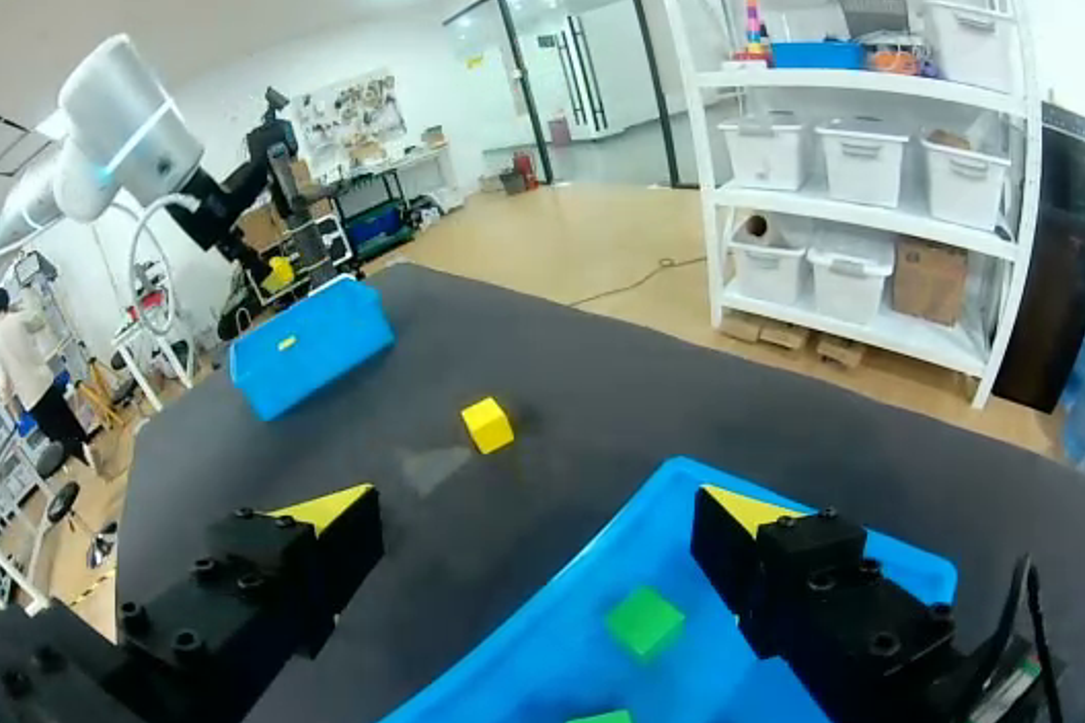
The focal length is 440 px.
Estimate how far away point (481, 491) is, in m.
0.322
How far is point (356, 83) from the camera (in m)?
3.276
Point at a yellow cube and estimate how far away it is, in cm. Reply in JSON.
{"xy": [485, 417], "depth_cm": 34.9}
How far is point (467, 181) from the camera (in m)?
4.432
